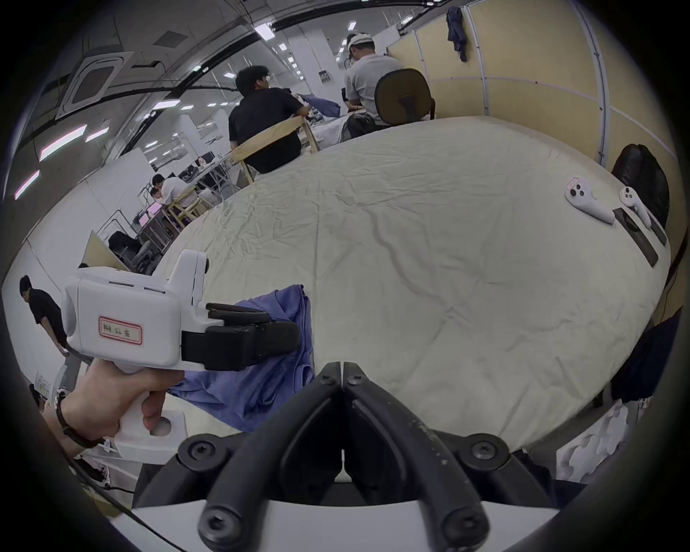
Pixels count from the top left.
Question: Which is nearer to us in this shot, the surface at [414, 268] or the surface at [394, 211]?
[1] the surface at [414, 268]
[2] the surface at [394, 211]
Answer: 1

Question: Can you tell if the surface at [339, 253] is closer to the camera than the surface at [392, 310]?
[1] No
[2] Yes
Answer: 1

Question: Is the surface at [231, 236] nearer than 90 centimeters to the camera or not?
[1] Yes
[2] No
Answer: 1

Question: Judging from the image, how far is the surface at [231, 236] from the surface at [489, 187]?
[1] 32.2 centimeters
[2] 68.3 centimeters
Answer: 2

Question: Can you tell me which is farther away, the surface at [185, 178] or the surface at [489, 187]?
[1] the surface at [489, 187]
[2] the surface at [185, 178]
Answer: 2

